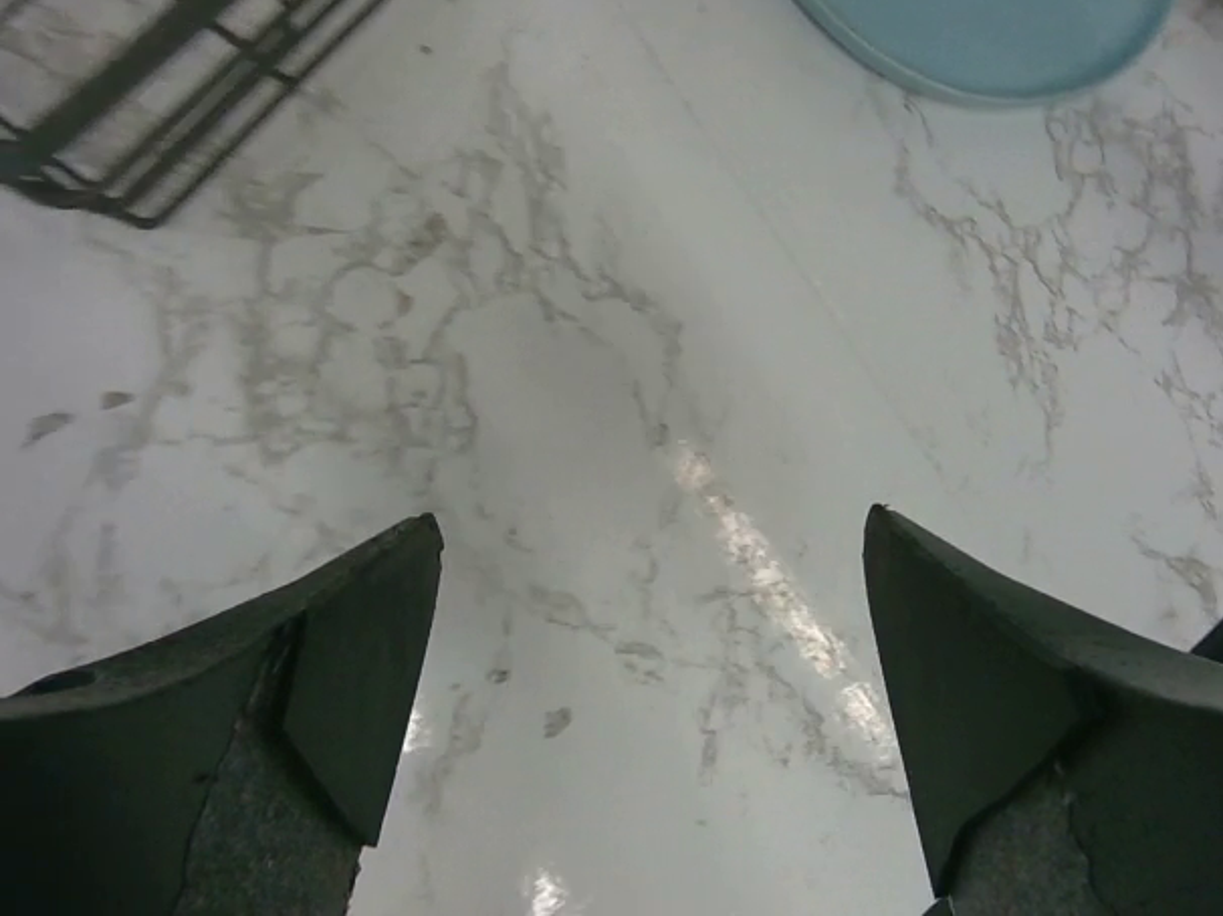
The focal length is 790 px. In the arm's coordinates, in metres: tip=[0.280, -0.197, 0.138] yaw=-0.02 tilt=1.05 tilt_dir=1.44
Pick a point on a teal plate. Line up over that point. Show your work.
Teal plate: at (983, 37)
Going straight down, the gripper lands at: (582, 547)
Gap right in the picture ≈ 0.165 m
Gap up in the picture ≈ 0.211 m
Picture right, in the arm's axes = (cos(yaw), sin(yaw)) = (cos(-0.02), sin(-0.02)) = (1.000, -0.020)
Picture up, in the arm's axes = (-sin(yaw), cos(yaw)) = (0.020, 1.000)
Move = gap right × picture right + gap up × picture up = 0.165 × (1.000, -0.020) + 0.211 × (0.020, 1.000) = (0.169, 0.208) m
New position = tip + move = (0.280, -0.197) + (0.169, 0.208) = (0.449, 0.011) m
Distance to move = √(0.169² + 0.208²) = 0.268 m
Lined up before the move (within 0.02 m)? 0.268 ≥ 0.02, so no
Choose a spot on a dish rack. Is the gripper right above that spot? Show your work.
Dish rack: at (146, 57)
Going straight down, the gripper lands at: (582, 547)
Gap right in the picture ≈ -0.146 m
Gap up in the picture ≈ 0.157 m
Picture right, in the arm's axes = (cos(yaw), sin(yaw)) = (cos(-0.02), sin(-0.02)) = (1.000, -0.020)
Picture up, in the arm's axes = (-sin(yaw), cos(yaw)) = (0.020, 1.000)
Move = gap right × picture right + gap up × picture up = -0.146 × (1.000, -0.020) + 0.157 × (0.020, 1.000) = (-0.143, 0.160) m
New position = tip + move = (0.280, -0.197) + (-0.143, 0.160) = (0.137, -0.037) m
Distance to move = √((-0.143)² + 0.160²) = 0.215 m
Lined up (within 0.02 m)? 0.215 ≥ 0.02, so no
